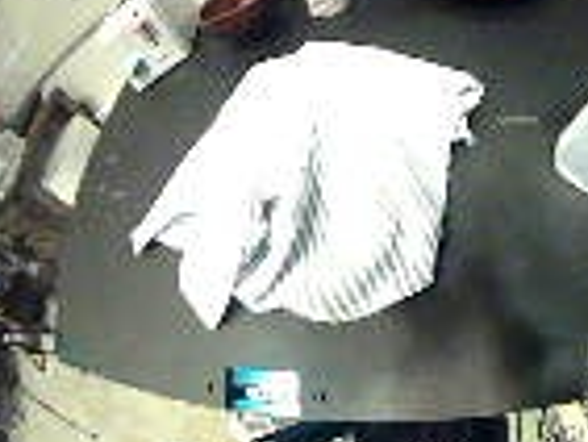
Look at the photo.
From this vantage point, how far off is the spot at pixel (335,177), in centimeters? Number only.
35.7

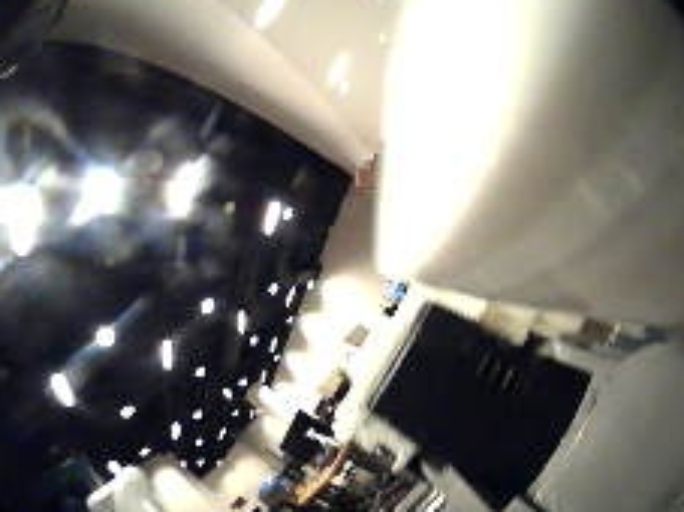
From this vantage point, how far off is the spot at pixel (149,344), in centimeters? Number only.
289.2

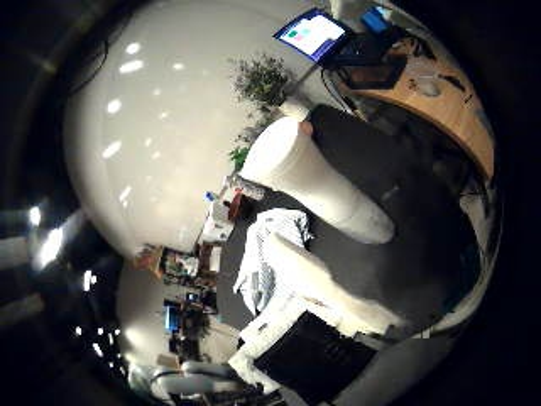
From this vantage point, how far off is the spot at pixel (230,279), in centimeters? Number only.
63.6

